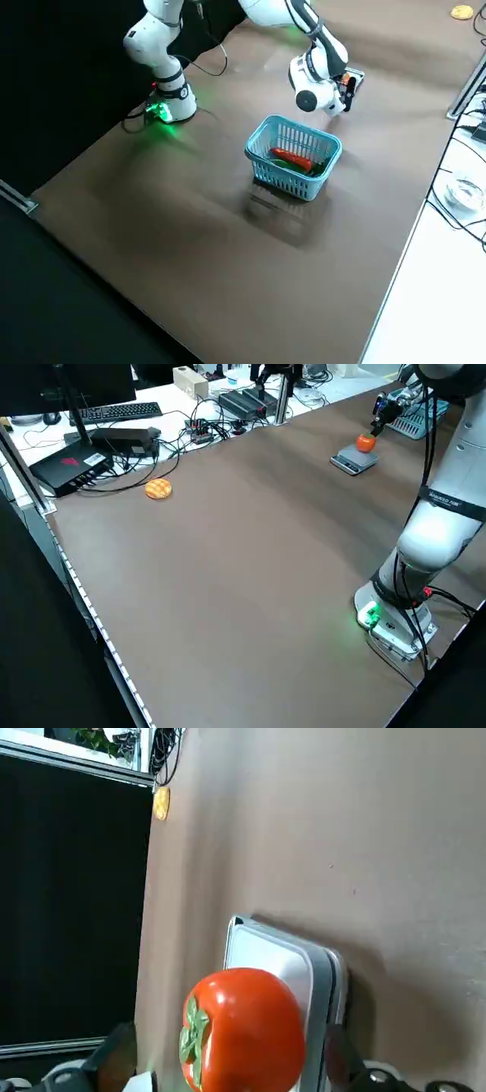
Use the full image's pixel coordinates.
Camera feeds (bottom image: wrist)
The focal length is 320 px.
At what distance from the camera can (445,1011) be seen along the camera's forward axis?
15.0cm

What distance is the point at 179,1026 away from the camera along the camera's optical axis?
64.0 centimetres

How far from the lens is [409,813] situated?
0.178 meters

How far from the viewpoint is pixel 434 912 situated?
0.160 meters

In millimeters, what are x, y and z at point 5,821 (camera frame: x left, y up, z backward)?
(831, 309, -1133)

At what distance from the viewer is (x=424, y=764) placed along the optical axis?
171 millimetres

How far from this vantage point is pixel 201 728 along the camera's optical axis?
0.644 metres

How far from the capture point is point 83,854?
1216 millimetres

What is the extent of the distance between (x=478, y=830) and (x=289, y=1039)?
5.36 inches

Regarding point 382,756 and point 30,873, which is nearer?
point 382,756

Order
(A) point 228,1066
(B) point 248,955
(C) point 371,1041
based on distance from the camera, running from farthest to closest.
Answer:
(B) point 248,955 > (C) point 371,1041 > (A) point 228,1066

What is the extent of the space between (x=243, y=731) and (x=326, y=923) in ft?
1.043

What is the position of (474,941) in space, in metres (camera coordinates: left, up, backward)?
(-0.105, -0.014, -0.141)

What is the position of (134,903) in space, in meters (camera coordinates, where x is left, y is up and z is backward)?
(0.437, 0.026, -1.303)

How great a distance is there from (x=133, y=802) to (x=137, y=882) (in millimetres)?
319

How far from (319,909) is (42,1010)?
1.304m

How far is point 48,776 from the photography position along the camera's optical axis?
3.902 feet

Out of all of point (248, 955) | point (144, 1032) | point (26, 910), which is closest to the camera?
point (248, 955)

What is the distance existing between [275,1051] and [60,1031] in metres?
1.341

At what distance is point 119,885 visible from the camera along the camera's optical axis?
4.145 ft

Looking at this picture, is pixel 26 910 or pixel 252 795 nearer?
pixel 252 795

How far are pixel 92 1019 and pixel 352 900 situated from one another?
4.303 feet
